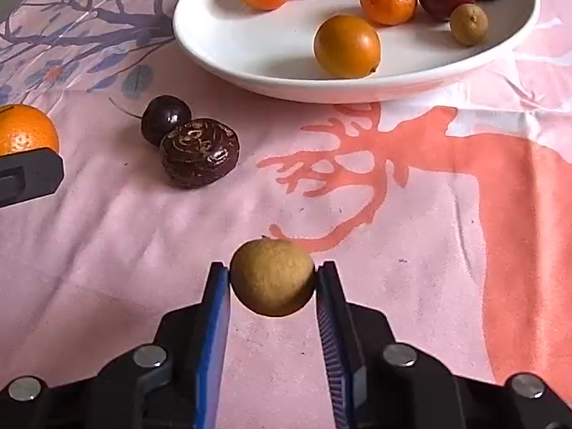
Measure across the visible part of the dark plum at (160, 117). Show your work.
Actual size ≈ 3.0 cm
Endpoints: (142, 134), (182, 100)
Size in the image = √((182 − 142)² + (134 − 100)²) = 52 px
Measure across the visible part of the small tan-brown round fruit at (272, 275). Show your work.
Actual size ≈ 2.2 cm
Endpoints: (272, 239), (272, 317)
Size in the image = 317 − 239 = 78 px
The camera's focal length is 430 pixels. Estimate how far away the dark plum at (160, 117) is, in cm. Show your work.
Distance from the camera = focal length × actual size / size in the image = 430 × 3.0 / 52 = 24.8 cm
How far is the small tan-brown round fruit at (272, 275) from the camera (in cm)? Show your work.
Distance from the camera = focal length × actual size / size in the image = 430 × 2.2 / 78 = 12.1 cm
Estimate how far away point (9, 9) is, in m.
1.193
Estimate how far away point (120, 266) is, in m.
0.194
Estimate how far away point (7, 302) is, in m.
0.189
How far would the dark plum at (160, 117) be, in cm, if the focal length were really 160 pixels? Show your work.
Distance from the camera = focal length × actual size / size in the image = 160 × 3.0 / 52 = 9.2 cm
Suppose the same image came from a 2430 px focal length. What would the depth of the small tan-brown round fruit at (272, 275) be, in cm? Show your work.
Distance from the camera = focal length × actual size / size in the image = 2430 × 2.2 / 78 = 68.5 cm
